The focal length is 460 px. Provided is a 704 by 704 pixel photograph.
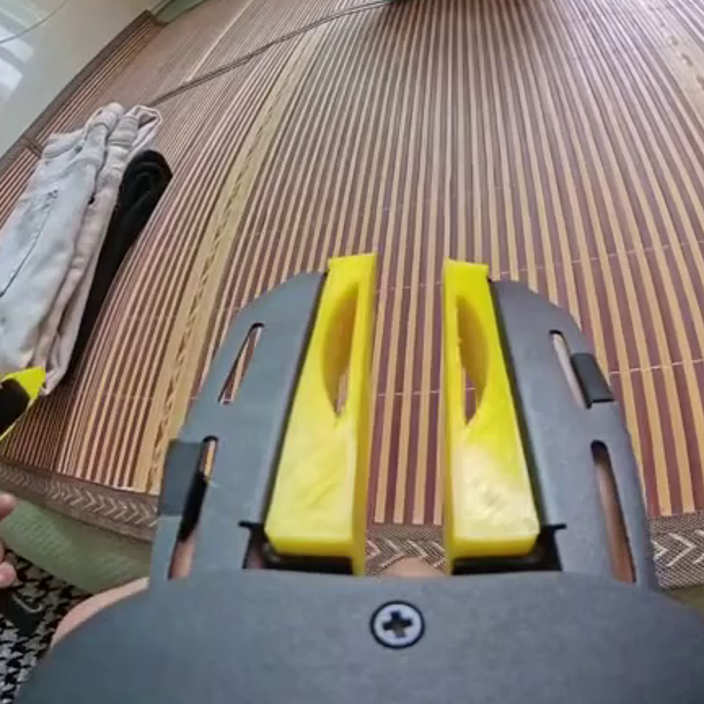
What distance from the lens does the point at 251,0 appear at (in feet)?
3.340

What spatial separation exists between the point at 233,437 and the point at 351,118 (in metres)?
0.467

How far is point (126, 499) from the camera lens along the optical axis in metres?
0.367

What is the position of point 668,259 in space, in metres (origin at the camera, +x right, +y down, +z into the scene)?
(0.200, -0.053, 0.241)

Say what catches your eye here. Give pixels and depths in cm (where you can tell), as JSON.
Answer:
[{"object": "white pants", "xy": [36, 243]}, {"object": "bare mat", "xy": [538, 140], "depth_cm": 33.2}]

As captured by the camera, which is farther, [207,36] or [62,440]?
[207,36]

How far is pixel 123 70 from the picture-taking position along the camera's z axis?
1237mm

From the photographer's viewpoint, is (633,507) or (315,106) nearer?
(633,507)

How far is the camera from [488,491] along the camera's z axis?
6.8cm

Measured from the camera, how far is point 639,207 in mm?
265

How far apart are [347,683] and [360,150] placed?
445 millimetres

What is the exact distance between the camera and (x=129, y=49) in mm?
1280

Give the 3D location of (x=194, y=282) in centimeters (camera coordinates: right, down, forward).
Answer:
(-15.6, -6.5, 43.9)

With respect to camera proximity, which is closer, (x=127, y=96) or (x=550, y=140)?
(x=550, y=140)

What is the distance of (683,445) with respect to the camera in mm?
199

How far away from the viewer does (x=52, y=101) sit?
1097 mm

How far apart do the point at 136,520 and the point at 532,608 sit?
384 mm
